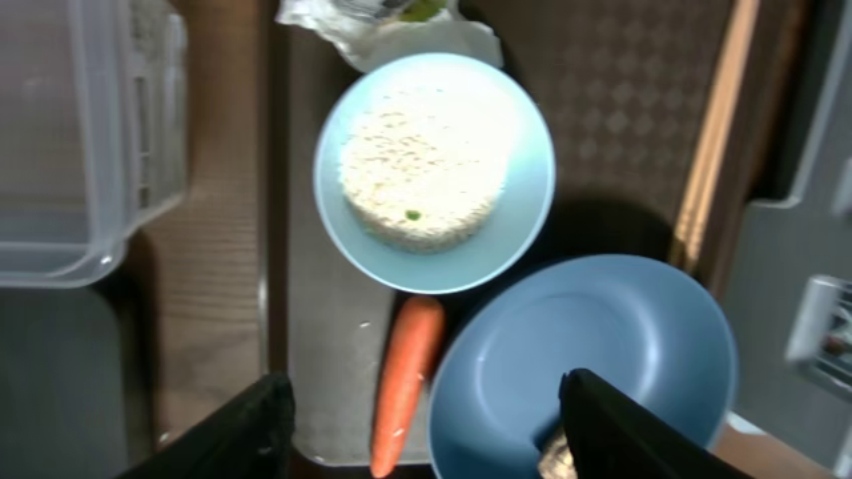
distance camera to the orange carrot:
251 mm.
the bowl at (445,272) grasp width:
119 mm.
the bowl at (445,272) distance from viewpoint:
240 mm.
